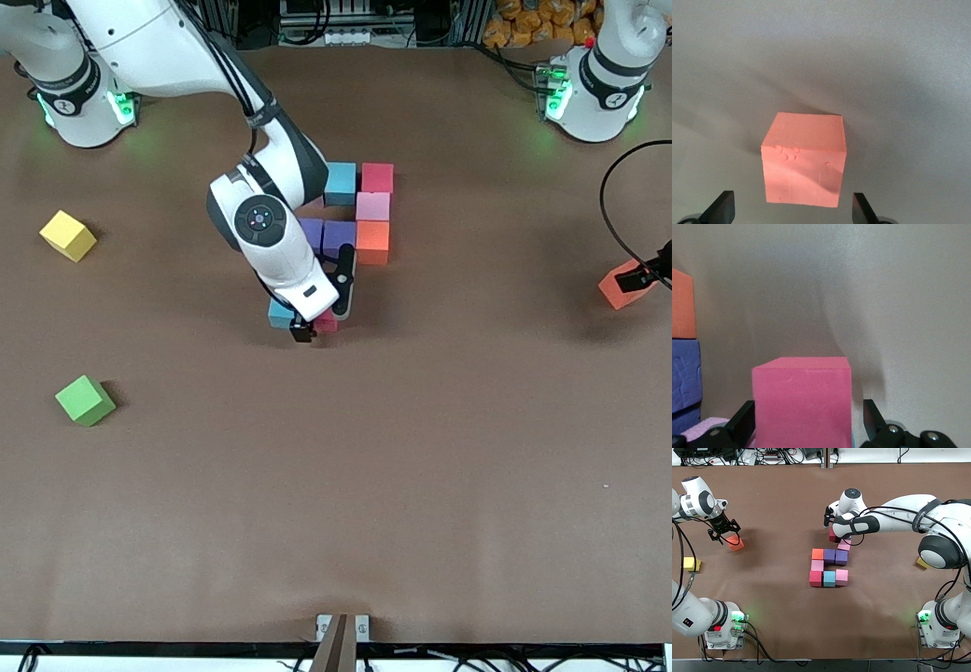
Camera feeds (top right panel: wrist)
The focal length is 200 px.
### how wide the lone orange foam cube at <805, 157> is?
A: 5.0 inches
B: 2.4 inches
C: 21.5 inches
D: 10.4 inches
B

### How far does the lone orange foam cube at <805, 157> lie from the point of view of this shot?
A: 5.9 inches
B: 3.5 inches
A

